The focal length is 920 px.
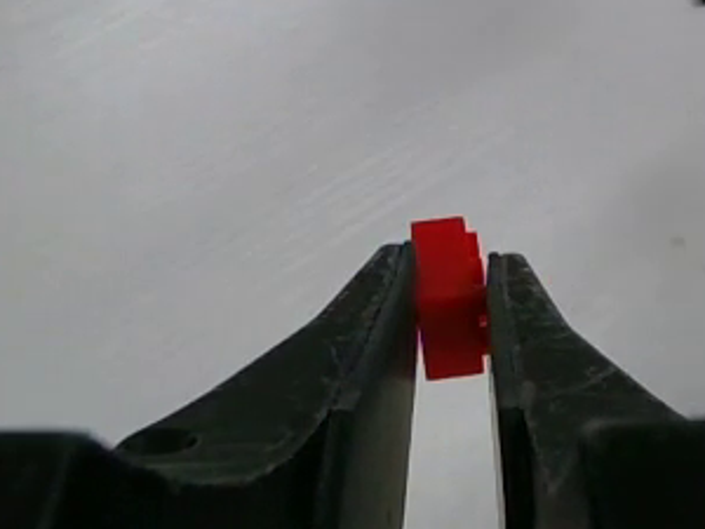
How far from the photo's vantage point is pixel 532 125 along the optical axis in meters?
0.437

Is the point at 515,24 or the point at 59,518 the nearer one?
the point at 59,518

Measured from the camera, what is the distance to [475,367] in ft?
0.498

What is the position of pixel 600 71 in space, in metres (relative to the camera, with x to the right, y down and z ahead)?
(0.127, -0.098, 0.453)

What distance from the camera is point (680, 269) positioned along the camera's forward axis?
0.467 meters

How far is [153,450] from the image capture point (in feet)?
0.251

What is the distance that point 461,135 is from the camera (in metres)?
0.424

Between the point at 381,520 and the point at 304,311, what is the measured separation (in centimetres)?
29.2

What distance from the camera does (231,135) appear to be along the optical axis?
38.6 cm

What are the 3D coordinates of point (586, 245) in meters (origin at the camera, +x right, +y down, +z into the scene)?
(0.116, -0.009, 0.446)

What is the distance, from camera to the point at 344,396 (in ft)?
0.292

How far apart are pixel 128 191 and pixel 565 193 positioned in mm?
203

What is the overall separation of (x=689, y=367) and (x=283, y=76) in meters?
0.255

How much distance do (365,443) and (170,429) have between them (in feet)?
0.061

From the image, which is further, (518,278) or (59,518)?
(518,278)

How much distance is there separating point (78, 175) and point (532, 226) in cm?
20.3

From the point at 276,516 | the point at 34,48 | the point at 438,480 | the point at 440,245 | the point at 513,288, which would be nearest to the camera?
the point at 276,516

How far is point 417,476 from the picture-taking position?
41.2 centimetres

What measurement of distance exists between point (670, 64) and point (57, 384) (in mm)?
333

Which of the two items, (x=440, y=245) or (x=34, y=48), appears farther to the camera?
(x=34, y=48)

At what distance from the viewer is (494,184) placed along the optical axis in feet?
1.407

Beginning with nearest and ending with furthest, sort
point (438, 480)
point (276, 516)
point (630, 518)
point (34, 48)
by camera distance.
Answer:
point (630, 518) → point (276, 516) → point (34, 48) → point (438, 480)

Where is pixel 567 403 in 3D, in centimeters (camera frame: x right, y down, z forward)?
(2.0, 1.3, 8.3)
